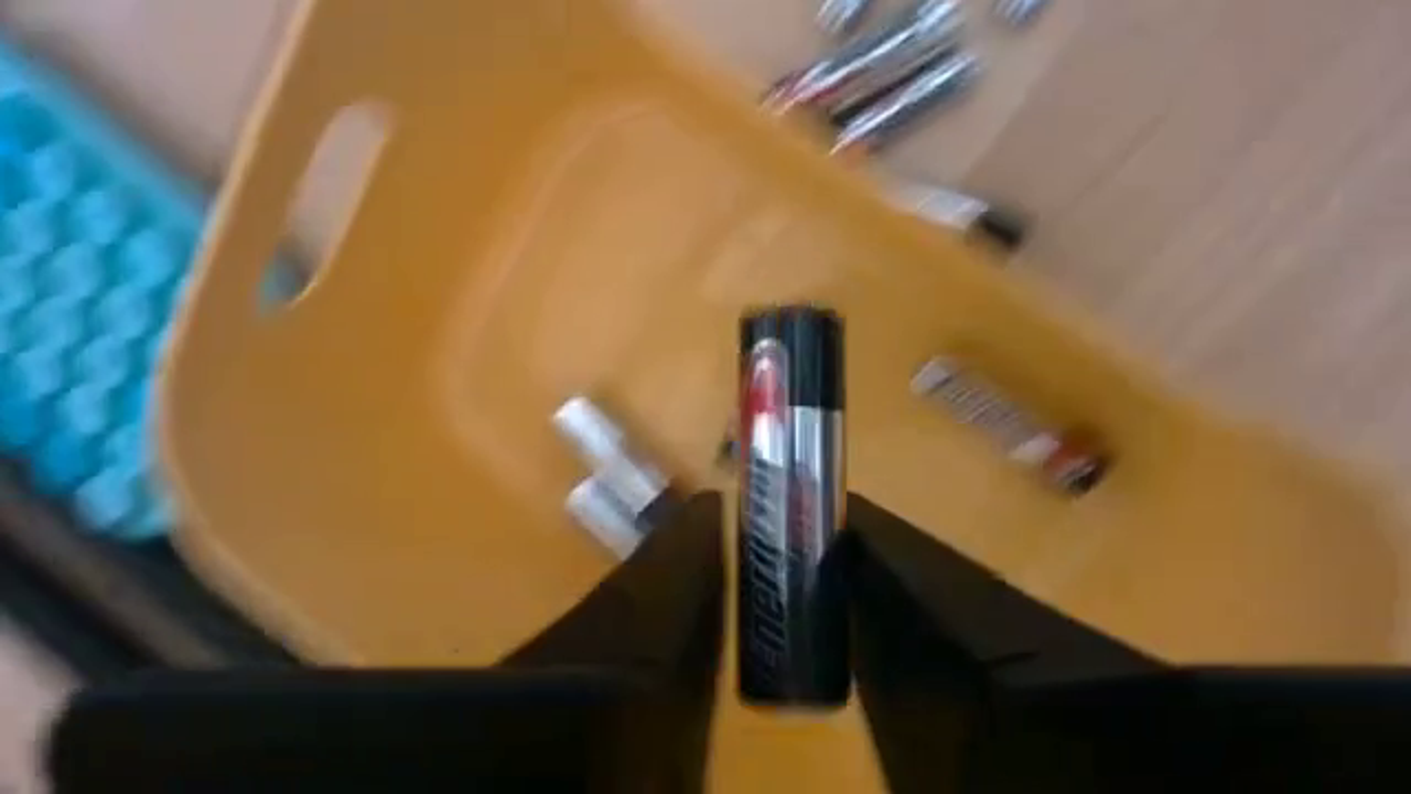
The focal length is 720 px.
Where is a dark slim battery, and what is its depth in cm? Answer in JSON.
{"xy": [796, 673], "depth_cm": 8.6}
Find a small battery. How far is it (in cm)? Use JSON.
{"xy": [1061, 453], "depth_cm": 18.4}
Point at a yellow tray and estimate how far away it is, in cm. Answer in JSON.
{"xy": [596, 208], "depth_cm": 19.8}
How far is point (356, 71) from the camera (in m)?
0.140
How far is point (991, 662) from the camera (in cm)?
6.1
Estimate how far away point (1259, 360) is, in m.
0.173
